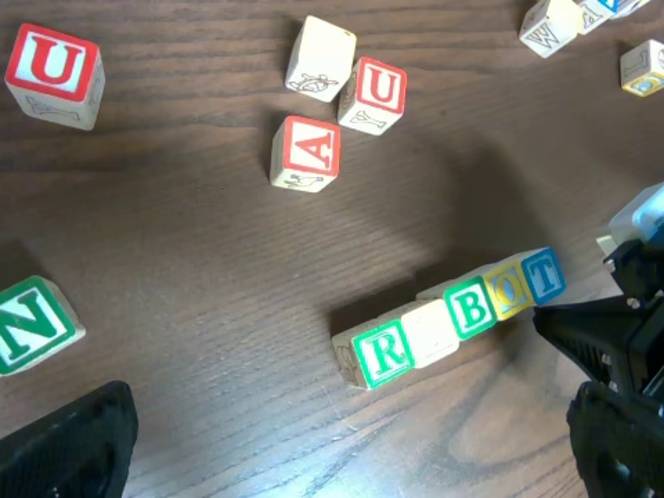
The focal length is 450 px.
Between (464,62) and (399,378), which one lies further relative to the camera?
(464,62)

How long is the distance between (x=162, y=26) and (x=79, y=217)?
115 millimetres

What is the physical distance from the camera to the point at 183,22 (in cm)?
25.3

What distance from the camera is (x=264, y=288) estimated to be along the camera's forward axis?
245 mm

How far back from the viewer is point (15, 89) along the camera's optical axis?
7.59 inches

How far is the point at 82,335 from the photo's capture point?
0.198 m

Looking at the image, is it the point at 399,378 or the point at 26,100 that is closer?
the point at 26,100

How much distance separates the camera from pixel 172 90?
0.804 ft

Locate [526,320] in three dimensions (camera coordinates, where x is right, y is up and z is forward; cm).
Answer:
(13.4, -4.9, 30.4)

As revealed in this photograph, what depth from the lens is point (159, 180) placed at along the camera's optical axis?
0.235 meters

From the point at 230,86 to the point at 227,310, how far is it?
126 millimetres

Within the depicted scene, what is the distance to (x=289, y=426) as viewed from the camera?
237 mm

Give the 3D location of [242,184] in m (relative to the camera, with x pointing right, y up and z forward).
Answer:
(-0.049, 0.035, 0.250)

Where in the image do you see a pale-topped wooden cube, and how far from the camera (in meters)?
(429, 332), 0.241 meters

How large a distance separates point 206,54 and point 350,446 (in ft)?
0.763

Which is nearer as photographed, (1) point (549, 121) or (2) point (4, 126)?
(2) point (4, 126)

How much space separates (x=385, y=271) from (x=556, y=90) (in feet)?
0.723

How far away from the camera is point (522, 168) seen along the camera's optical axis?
32.6 cm
